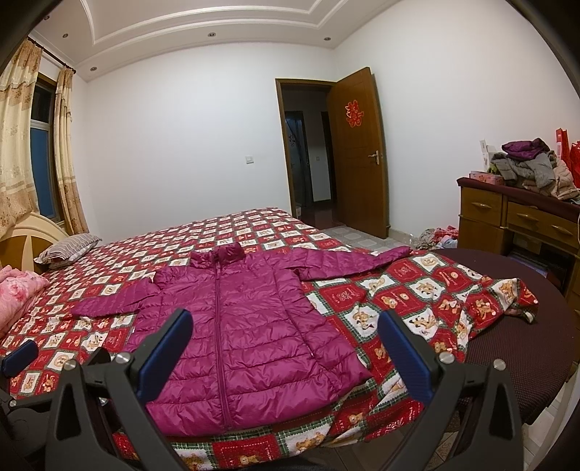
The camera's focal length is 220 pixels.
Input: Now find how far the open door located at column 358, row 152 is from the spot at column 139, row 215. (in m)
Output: 2.547 m
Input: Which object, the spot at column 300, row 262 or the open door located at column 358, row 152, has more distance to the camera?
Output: The open door located at column 358, row 152
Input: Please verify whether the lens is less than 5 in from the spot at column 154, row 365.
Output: Yep
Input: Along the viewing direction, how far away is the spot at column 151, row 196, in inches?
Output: 80.3 in
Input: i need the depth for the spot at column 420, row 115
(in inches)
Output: 54.9 in
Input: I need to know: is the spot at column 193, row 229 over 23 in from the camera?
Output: Yep
